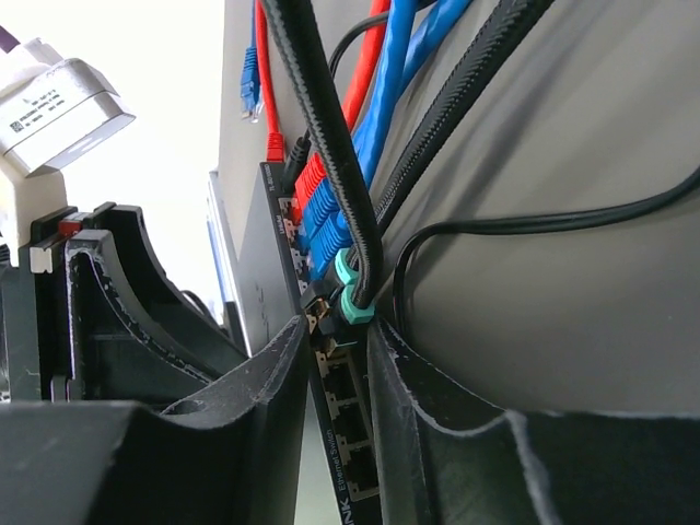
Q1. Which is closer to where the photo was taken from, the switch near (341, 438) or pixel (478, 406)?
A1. Pixel (478, 406)

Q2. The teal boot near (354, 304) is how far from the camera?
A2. 13.8 centimeters

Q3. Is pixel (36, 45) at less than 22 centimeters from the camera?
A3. Yes

